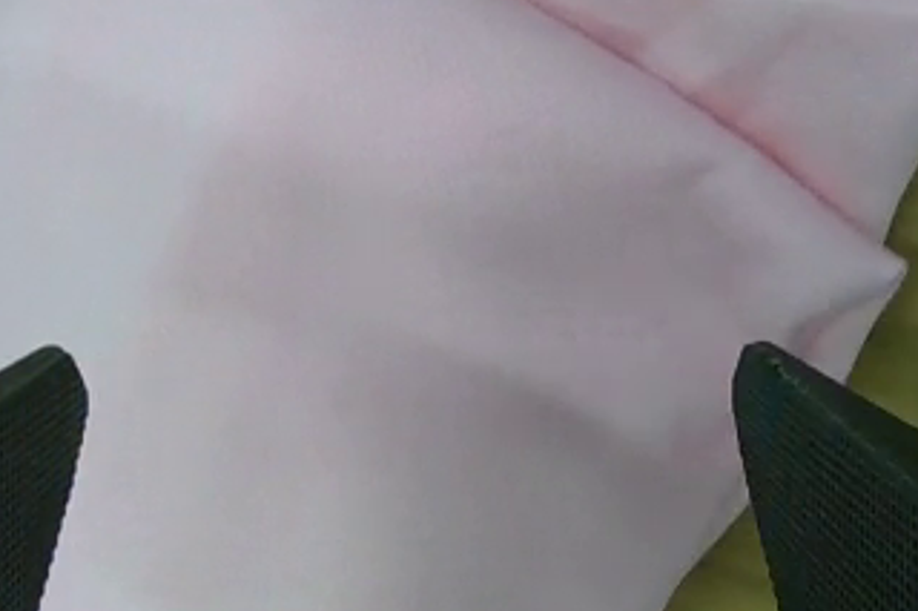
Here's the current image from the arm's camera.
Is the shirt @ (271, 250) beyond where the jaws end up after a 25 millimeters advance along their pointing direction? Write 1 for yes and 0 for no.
1
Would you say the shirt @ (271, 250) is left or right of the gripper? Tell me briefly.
The shirt @ (271, 250) is positioned to the gripper's left.
